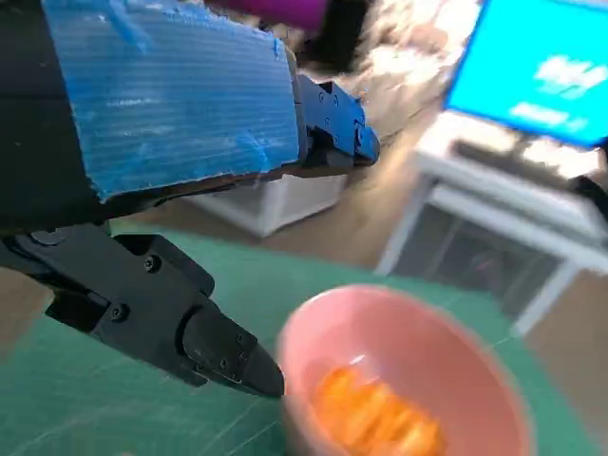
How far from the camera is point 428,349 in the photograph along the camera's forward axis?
0.366 metres

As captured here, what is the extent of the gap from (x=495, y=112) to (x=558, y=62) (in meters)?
0.192

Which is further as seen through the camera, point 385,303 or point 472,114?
point 472,114

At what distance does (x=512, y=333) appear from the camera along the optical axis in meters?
0.543

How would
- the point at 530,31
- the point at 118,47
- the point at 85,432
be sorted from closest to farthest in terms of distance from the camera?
the point at 118,47 < the point at 85,432 < the point at 530,31

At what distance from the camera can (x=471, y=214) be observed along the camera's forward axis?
1078 mm

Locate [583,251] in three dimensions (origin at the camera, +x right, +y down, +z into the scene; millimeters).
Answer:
(761, 56, 998)

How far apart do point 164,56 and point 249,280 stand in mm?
441

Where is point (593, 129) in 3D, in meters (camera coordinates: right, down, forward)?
(0.831, -0.288, 1.055)

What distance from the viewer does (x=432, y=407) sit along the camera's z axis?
34.4 cm

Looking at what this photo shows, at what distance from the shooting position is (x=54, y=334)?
1.120 feet

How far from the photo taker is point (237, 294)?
0.457 m

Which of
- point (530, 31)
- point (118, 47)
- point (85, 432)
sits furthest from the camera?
point (530, 31)

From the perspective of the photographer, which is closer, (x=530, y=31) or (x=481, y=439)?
(x=481, y=439)

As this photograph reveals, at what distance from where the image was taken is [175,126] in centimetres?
5.9

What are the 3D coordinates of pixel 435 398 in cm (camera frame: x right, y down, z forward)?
(12.5, 15.8, 34.7)

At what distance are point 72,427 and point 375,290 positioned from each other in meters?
0.278

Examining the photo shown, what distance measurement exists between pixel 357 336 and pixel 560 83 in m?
1.076

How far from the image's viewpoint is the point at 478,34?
1.058m

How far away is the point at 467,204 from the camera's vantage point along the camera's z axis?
107.2 cm

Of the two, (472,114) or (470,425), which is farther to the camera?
(472,114)

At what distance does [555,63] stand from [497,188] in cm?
38.8

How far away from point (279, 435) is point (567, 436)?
1.059ft
